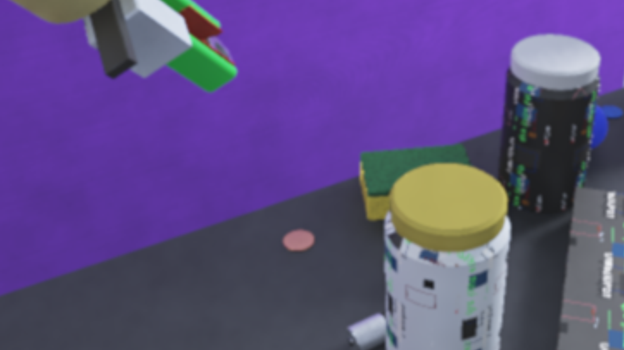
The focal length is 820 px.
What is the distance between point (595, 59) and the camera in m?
0.58

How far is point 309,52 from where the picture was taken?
3.417 ft

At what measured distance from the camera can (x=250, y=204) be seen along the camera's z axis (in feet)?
3.70

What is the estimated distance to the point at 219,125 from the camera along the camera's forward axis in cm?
104.0

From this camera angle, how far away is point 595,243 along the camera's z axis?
55.8cm

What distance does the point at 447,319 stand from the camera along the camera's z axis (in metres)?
0.43
